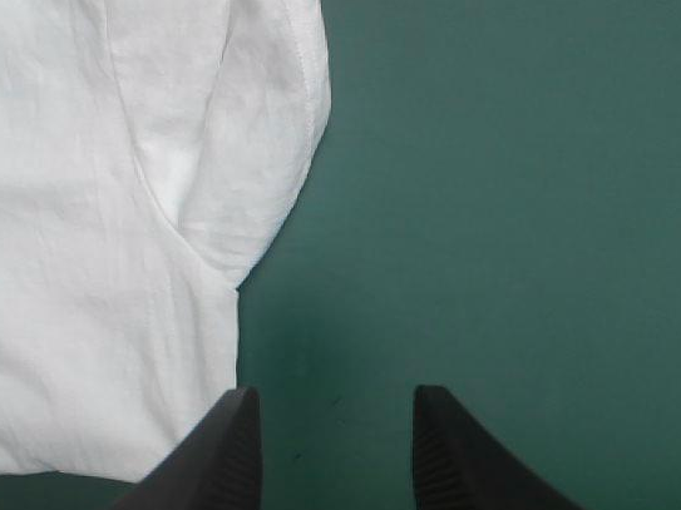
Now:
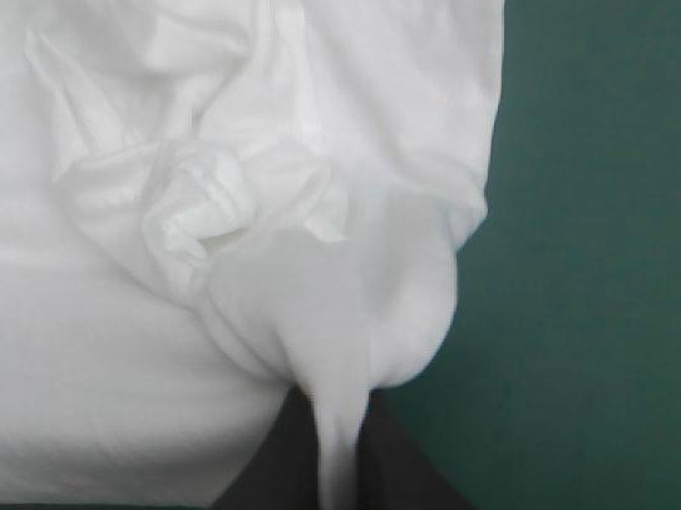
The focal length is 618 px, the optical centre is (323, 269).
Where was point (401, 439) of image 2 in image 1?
on the gripper
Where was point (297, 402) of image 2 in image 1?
on the gripper
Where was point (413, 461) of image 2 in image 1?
on the gripper
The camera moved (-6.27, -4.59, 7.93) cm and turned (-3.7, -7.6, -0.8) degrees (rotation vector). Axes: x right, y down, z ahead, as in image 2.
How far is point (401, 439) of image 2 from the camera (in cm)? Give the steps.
Match in image 1: it moves with the camera, so can't triangulate
Depth ≈ 9.7 cm
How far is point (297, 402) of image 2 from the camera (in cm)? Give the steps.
Match in image 1: it moves with the camera, so can't triangulate
Depth ≈ 10.9 cm
